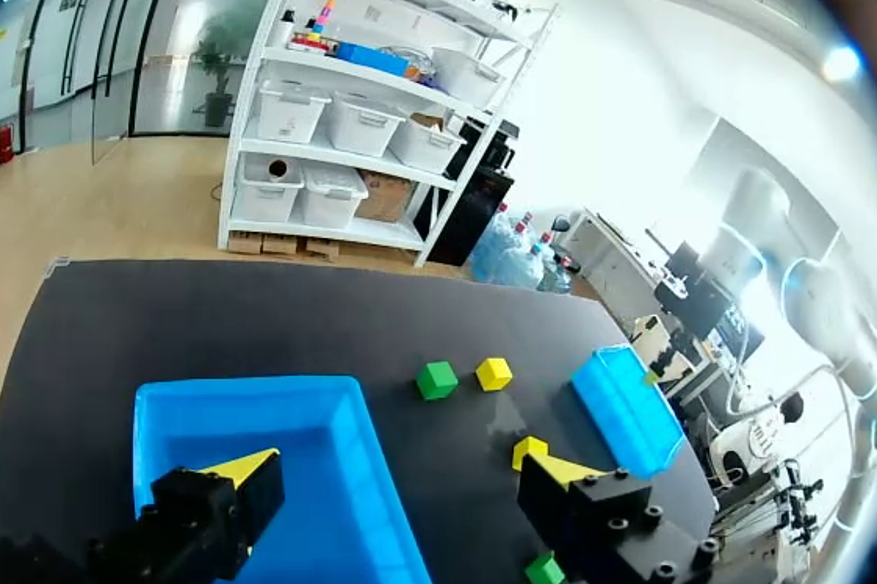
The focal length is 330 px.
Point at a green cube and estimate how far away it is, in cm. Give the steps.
Pixel: (436, 382)
Edge pixels: (428, 363), (445, 397)
Size in the image = sqrt((445 - 428)**2 + (397 - 363)**2) = 38 px
Actual size ~ 4.3 cm
Distance from the camera = focal length * actual size / size in the image = 330 * 4.3 / 38 = 37.3 cm
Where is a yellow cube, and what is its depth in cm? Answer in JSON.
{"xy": [495, 374], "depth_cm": 38.9}
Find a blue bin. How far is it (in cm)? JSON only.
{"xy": [630, 410], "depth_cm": 39.4}
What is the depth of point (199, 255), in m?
1.33
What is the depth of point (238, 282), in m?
0.36
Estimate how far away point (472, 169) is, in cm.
150.6
